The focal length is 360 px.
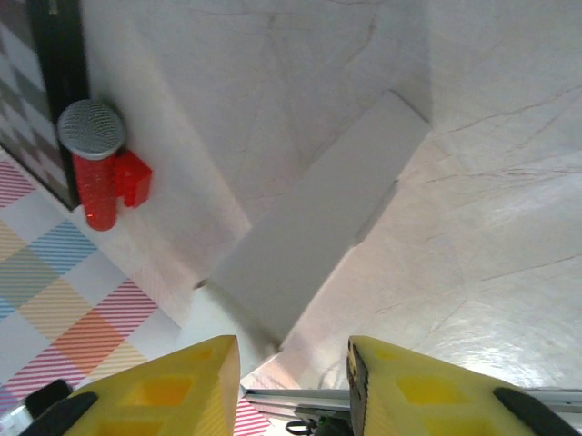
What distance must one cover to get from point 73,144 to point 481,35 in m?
0.307

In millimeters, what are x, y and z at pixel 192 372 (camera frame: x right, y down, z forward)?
(-19, 31, 71)

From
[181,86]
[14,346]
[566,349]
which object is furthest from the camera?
[14,346]

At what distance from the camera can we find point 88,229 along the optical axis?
25.22 inches

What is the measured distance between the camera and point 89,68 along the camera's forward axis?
0.309 metres

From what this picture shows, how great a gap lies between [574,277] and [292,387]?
438mm

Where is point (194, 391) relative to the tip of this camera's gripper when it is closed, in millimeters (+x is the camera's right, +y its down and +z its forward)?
(-18, -4, -28)

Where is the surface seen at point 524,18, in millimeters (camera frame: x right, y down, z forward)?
(85, -71, 126)

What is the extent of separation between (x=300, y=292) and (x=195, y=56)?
0.187 metres

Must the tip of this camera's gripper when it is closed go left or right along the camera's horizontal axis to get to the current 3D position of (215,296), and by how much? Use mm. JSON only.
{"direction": "left", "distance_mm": 22}

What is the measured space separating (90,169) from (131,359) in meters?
0.483

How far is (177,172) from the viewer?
33.1cm

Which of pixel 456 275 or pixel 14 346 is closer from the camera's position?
pixel 456 275

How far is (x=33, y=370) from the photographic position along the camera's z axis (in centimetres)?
61.8

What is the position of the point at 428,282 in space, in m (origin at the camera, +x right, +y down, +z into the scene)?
(0.093, 0.041, 0.234)

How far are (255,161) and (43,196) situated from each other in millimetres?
671

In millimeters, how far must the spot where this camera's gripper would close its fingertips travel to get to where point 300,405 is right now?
535

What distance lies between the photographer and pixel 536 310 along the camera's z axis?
19.9 cm

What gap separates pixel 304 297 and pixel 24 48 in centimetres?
29.9

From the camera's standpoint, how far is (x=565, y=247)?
0.168m

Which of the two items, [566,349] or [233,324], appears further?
[566,349]

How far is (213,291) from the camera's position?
0.101 meters

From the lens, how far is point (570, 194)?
0.153m

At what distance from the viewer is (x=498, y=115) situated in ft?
0.491

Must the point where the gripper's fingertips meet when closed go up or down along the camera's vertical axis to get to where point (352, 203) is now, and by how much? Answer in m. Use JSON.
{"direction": "up", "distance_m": 0.040}

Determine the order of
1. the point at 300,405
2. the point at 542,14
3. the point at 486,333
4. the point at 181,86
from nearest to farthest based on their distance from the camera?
1. the point at 542,14
2. the point at 486,333
3. the point at 181,86
4. the point at 300,405

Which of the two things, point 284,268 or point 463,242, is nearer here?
point 284,268
